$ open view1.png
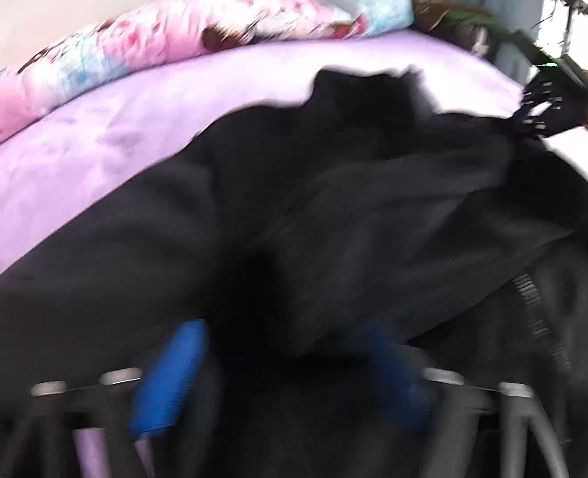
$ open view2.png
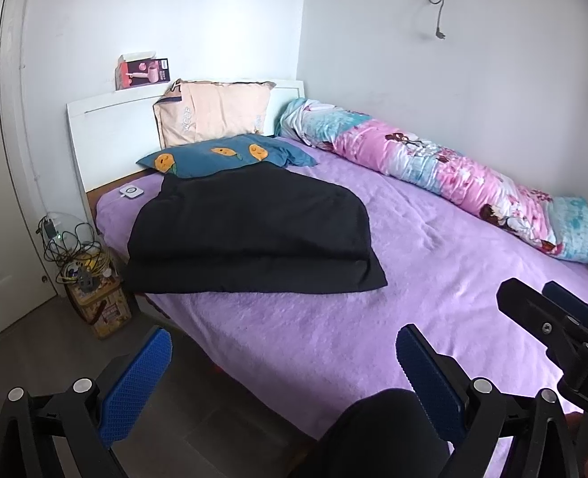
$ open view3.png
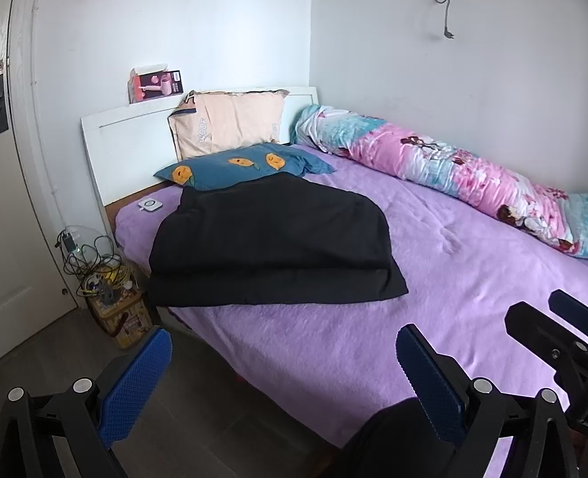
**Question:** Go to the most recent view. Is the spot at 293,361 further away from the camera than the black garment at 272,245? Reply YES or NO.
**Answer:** NO

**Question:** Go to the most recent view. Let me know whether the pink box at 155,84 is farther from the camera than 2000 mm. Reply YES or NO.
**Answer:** NO

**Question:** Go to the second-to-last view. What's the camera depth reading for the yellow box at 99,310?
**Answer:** 780 mm

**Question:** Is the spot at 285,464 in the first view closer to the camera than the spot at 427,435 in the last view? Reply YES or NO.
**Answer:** YES

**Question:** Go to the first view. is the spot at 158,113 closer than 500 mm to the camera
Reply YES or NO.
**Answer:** YES

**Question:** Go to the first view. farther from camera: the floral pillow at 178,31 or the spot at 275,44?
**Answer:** The spot at 275,44

